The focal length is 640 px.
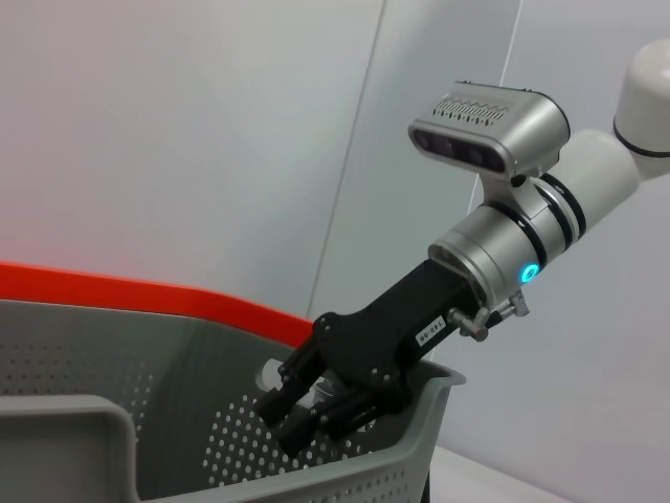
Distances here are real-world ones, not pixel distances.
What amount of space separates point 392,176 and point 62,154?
17.13 inches

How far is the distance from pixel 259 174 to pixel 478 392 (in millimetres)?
540

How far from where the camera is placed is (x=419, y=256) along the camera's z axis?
2.915 feet

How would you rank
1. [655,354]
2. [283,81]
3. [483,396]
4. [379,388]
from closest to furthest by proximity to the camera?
[379,388]
[283,81]
[655,354]
[483,396]

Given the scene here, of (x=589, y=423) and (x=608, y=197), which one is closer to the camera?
(x=608, y=197)

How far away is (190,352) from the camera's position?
1.698 feet

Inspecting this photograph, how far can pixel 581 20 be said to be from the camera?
909 mm

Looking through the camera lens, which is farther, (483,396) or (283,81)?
(483,396)

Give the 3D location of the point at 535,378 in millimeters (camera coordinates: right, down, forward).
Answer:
(294, 174, 913)

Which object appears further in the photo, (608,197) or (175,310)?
(175,310)

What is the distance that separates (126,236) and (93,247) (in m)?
0.029

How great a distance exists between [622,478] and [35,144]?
79.6 cm

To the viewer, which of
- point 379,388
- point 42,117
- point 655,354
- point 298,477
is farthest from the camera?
point 655,354

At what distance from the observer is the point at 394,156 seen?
783 millimetres

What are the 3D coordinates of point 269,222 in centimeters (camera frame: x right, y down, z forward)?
(-5.7, -3.3, 62.2)

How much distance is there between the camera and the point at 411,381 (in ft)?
1.405

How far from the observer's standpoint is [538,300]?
0.921 metres

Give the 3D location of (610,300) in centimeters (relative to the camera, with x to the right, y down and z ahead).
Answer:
(38.1, 5.9, 86.9)

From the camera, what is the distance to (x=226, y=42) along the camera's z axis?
536 millimetres

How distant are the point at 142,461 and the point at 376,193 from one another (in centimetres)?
40.7

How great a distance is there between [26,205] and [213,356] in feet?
0.597

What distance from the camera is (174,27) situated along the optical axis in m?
0.492

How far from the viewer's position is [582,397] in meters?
0.875
